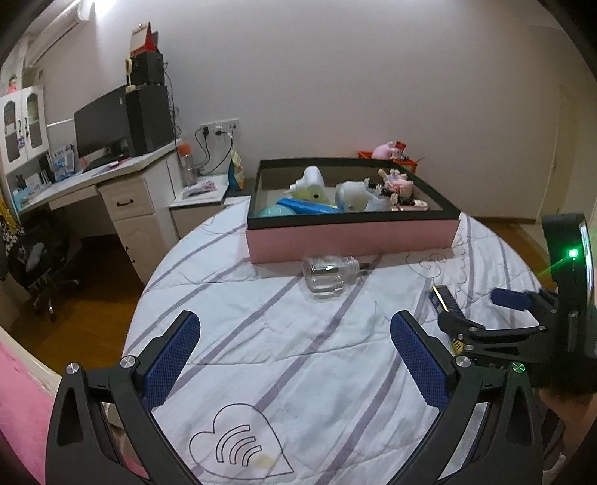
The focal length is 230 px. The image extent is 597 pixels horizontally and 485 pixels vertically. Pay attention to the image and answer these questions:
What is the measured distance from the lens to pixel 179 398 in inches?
4.93

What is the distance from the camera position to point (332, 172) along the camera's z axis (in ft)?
1.414

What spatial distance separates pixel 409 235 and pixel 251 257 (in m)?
0.192

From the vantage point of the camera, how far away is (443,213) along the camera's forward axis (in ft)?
0.816

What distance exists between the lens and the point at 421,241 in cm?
26.7

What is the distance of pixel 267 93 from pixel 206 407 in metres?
1.380

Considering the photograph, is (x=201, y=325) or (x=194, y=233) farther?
(x=194, y=233)

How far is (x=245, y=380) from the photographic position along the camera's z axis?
0.475 feet

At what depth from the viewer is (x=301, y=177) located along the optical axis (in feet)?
1.406

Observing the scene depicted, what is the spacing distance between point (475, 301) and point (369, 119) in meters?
1.339

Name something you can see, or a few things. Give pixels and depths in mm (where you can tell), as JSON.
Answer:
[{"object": "blue carton", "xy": [444, 298], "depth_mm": 195}, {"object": "white desk", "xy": [111, 186], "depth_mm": 780}, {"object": "clear glass bottle", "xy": [328, 273]}, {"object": "pink box", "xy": [351, 239], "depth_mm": 254}, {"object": "round table", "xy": [261, 335], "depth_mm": 180}]

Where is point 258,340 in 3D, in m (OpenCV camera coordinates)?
(-0.033, 0.081, 0.176)

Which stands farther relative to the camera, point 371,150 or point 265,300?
point 371,150

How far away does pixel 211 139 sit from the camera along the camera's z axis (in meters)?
1.207

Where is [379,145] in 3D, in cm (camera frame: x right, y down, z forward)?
(52.0, -62.3, 132.0)

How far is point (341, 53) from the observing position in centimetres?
97.8

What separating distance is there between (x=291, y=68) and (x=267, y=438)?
143.6cm

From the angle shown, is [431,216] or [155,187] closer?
[431,216]
